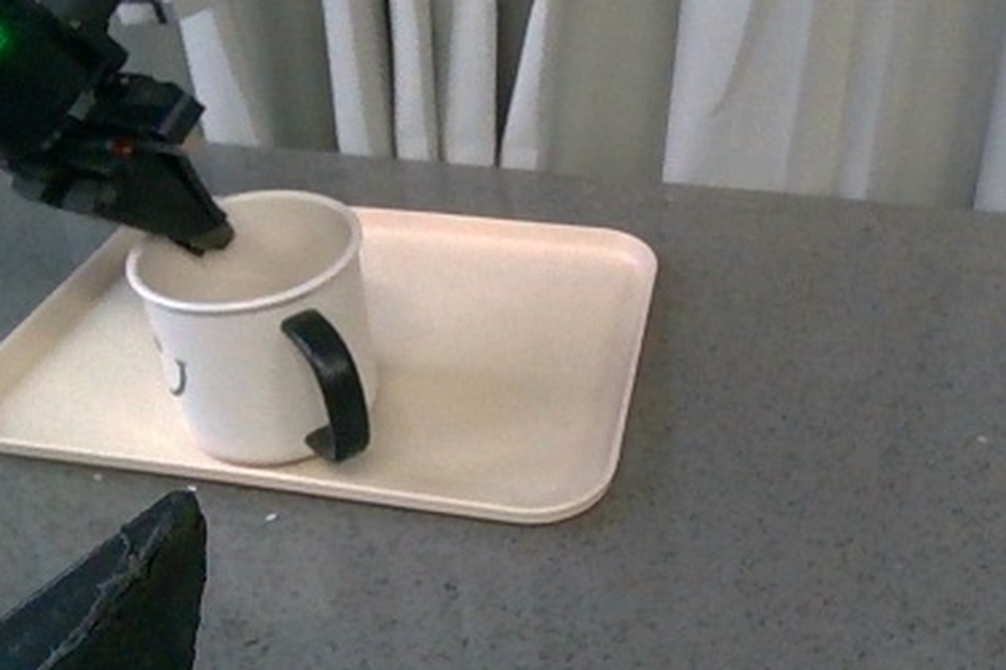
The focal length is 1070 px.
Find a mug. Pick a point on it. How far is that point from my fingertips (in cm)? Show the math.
Where the fingertips would meet: pixel (645, 528), depth ~ 10.0 cm
Mug: pixel (258, 322), depth ~ 40.8 cm
Forward = object depth - fingertip depth = 40.8 - 10.0 = 30.8 cm
Right of the fingertips ~ -12.4 cm
Down from the fingertips ~ -1.0 cm
Straight-line distance = sqrt(forward**2 + right**2 + down**2) = sqrt(30.8**2 + (-12.4)**2 + (-1.0)**2) = 33.2 cm
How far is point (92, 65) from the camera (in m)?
0.387
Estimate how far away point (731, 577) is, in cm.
40.1
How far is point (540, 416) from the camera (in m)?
0.481
